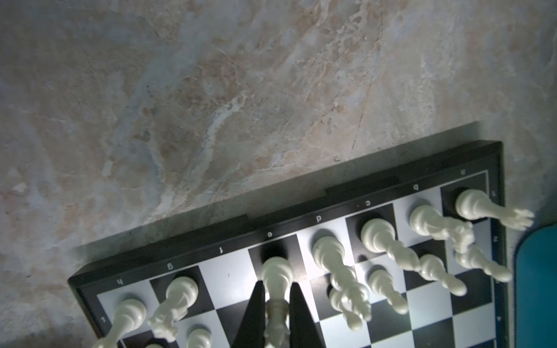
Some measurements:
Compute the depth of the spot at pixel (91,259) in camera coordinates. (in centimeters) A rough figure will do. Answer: Around 13cm.
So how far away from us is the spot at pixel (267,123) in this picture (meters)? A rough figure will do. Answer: Around 0.13m.
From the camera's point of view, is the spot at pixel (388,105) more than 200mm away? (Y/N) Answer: N
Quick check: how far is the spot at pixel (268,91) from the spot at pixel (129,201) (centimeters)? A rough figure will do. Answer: About 11cm apart.
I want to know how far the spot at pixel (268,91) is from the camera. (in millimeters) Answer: 122mm.
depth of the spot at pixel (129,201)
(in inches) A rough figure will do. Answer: Close to 5in.
